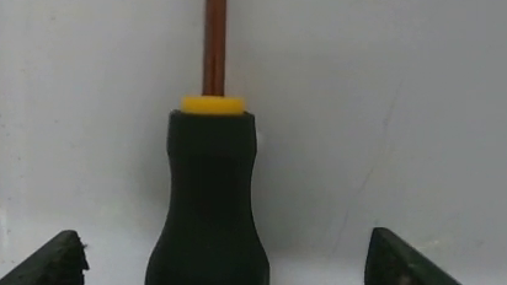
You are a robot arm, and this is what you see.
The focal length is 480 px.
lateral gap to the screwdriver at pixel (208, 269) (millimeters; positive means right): -3
